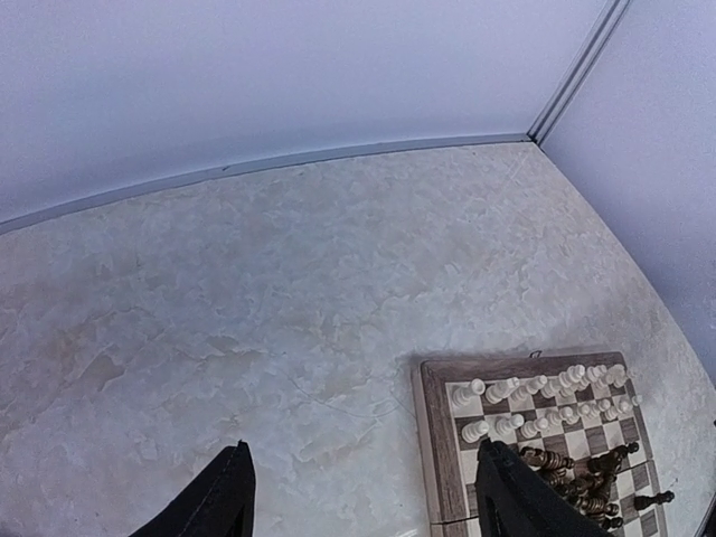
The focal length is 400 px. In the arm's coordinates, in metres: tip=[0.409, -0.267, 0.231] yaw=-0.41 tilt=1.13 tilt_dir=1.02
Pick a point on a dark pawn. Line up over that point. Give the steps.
Dark pawn: at (642, 502)
Spot straight below the gripper: (286, 507)
Offset right in the picture ≈ 0.356 m
Offset up in the picture ≈ -0.041 m
Picture right, in the arm's axes = (cos(yaw), sin(yaw)) = (cos(-0.41), sin(-0.41)) = (0.917, -0.399)
Picture up, in the arm's axes = (-sin(yaw), cos(yaw)) = (0.399, 0.917)
Move = offset right × picture right + offset up × picture up = 0.356 × (0.917, -0.399) + (-0.041) × (0.399, 0.917) = (0.310, -0.180) m
Goal = tip + move = (0.409, -0.267) + (0.310, -0.180) = (0.719, -0.447) m
Distance to move = √(0.310² + (-0.180)²) = 0.358 m
Lined up already (within 0.02 m)? 0.358 ≥ 0.02, so no
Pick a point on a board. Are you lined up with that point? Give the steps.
Board: at (449, 455)
Spot straight below the gripper: (286, 507)
Offset right in the picture ≈ 0.128 m
Offset up in the picture ≈ 0.040 m
Picture right, in the arm's axes = (cos(yaw), sin(yaw)) = (cos(-0.41), sin(-0.41)) = (0.917, -0.399)
Picture up, in the arm's axes = (-sin(yaw), cos(yaw)) = (0.399, 0.917)
Move = offset right × picture right + offset up × picture up = 0.128 × (0.917, -0.399) + 0.040 × (0.399, 0.917) = (0.133, -0.014) m
Goal = tip + move = (0.409, -0.267) + (0.133, -0.014) = (0.542, -0.281) m
Distance to move = √(0.133² + (-0.014)²) = 0.134 m
Lined up (within 0.02 m)? 0.134 ≥ 0.02, so no
